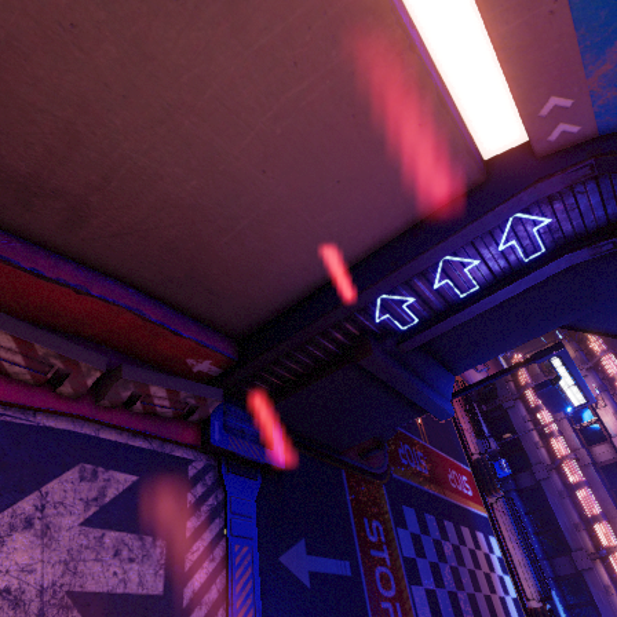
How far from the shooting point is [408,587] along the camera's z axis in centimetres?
1340

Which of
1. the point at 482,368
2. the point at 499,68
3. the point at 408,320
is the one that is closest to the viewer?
the point at 499,68

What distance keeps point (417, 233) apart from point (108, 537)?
7654mm

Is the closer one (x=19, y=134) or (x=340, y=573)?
(x=19, y=134)

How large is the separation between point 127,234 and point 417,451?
1674cm

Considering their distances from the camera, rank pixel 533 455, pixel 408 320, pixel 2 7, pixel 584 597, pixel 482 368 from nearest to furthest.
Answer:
1. pixel 2 7
2. pixel 408 320
3. pixel 584 597
4. pixel 533 455
5. pixel 482 368

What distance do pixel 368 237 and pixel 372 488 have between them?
987cm

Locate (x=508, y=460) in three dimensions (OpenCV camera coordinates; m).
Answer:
(13.30, 10.17, 28.50)

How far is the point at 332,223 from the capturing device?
829 cm

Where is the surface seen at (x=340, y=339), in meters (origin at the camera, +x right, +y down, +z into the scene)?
(0.74, 0.74, 10.06)

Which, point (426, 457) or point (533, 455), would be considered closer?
point (426, 457)

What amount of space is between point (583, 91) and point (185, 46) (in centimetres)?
542

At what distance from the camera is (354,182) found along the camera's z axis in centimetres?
770

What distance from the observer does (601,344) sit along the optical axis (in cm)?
2713

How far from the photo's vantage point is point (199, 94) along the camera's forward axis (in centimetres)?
611

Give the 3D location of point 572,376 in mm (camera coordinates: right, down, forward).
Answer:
(9402, 2477, 15528)

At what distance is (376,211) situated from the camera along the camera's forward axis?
824 cm

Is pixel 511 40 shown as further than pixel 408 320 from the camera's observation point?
No

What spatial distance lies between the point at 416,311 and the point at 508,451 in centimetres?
2342

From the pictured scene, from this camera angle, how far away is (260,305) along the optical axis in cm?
967

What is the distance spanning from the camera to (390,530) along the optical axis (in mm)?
14331

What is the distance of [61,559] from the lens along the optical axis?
639 centimetres

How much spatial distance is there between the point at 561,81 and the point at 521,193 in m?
1.65
